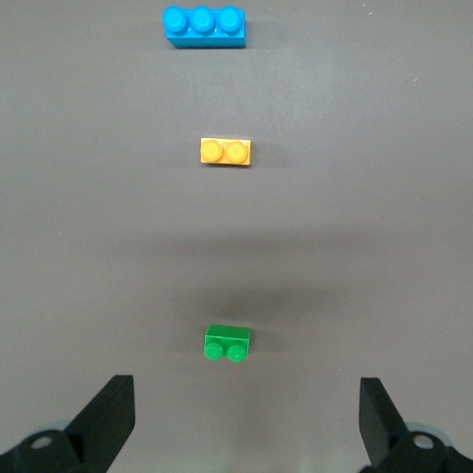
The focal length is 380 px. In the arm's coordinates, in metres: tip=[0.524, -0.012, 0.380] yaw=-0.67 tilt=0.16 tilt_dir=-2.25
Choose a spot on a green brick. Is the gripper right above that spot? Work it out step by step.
Green brick: pixel (227, 340)
Going straight down, the gripper lands at: (265, 216)
Error right in the image ≈ -0.058 m
Error up in the image ≈ -0.167 m
Image right, in the arm's axes = (cos(yaw), sin(yaw)) = (cos(-0.67), sin(-0.67)) = (0.784, -0.621)
Image up, in the arm's axes = (-sin(yaw), cos(yaw)) = (0.621, 0.784)
Move = error right × image right + error up × image up = -0.058 × (0.784, -0.621) + (-0.167) × (0.621, 0.784) = (-0.149, -0.095) m
Target = tip + move = (0.524, -0.012) + (-0.149, -0.095) = (0.375, -0.107) m
Length of the move = √((-0.149)² + (-0.095)²) = 0.177 m
Lined up (within 0.02 m)? 0.177 ≥ 0.02, so no
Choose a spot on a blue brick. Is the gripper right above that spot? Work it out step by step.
Blue brick: pixel (201, 27)
Going straight down, the gripper lands at: (265, 216)
Error right in the image ≈ -0.067 m
Error up in the image ≈ 0.234 m
Image right, in the arm's axes = (cos(yaw), sin(yaw)) = (cos(-0.67), sin(-0.67)) = (0.784, -0.621)
Image up, in the arm's axes = (-sin(yaw), cos(yaw)) = (0.621, 0.784)
Move = error right × image right + error up × image up = -0.067 × (0.784, -0.621) + 0.234 × (0.621, 0.784) = (0.093, 0.225) m
Target = tip + move = (0.524, -0.012) + (0.093, 0.225) = (0.617, 0.213) m
Length of the move = √(0.093² + 0.225²) = 0.243 m
Lined up (within 0.02 m)? 0.243 ≥ 0.02, so no
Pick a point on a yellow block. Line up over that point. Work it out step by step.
Yellow block: pixel (216, 150)
Going straight down, the gripper lands at: (265, 216)
Error right in the image ≈ -0.058 m
Error up in the image ≈ 0.094 m
Image right, in the arm's axes = (cos(yaw), sin(yaw)) = (cos(-0.67), sin(-0.67)) = (0.784, -0.621)
Image up, in the arm's axes = (-sin(yaw), cos(yaw)) = (0.621, 0.784)
Move = error right × image right + error up × image up = -0.058 × (0.784, -0.621) + 0.094 × (0.621, 0.784) = (0.013, 0.110) m
Target = tip + move = (0.524, -0.012) + (0.013, 0.110) = (0.537, 0.098) m
Length of the move = √(0.013² + 0.110²) = 0.111 m
Lined up before moving (within 0.02 m)? 0.111 ≥ 0.02, so no
